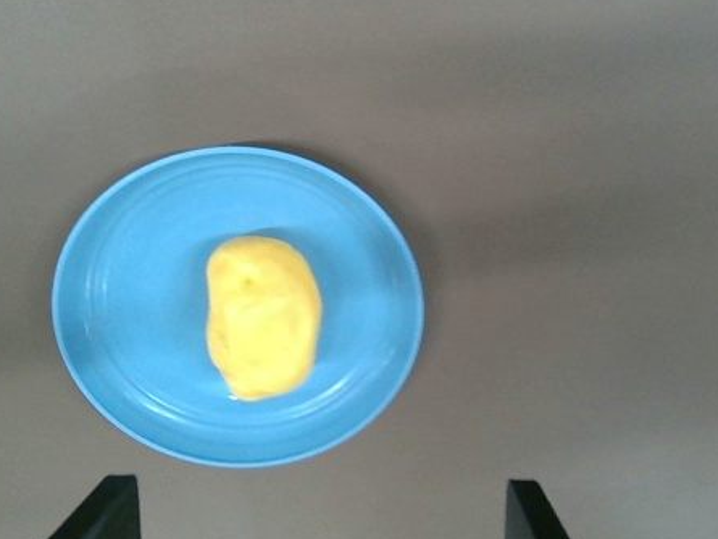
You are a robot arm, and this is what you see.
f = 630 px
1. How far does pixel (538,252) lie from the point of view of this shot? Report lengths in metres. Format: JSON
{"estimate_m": 0.365}
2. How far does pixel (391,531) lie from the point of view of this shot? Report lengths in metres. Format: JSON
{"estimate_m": 0.444}
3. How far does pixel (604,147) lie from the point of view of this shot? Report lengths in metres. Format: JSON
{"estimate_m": 0.342}
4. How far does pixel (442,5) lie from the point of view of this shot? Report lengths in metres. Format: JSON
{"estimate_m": 0.305}
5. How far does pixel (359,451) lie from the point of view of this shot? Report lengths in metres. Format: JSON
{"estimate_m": 0.412}
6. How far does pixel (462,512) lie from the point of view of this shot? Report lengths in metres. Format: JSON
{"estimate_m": 0.443}
